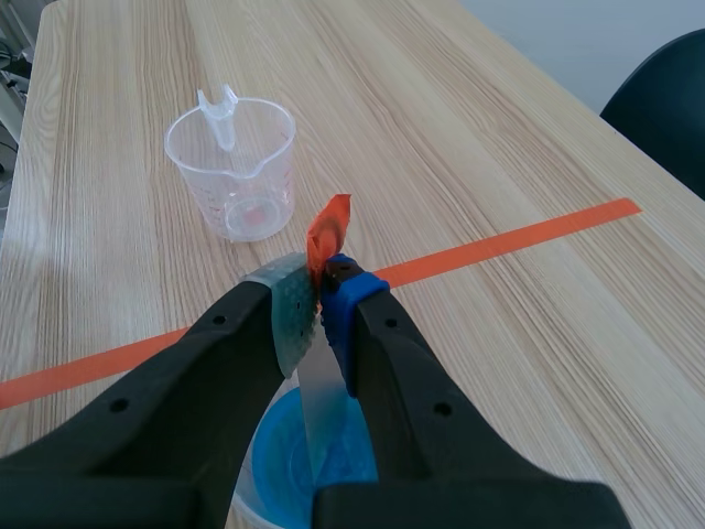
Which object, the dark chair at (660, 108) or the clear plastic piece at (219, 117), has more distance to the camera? The dark chair.
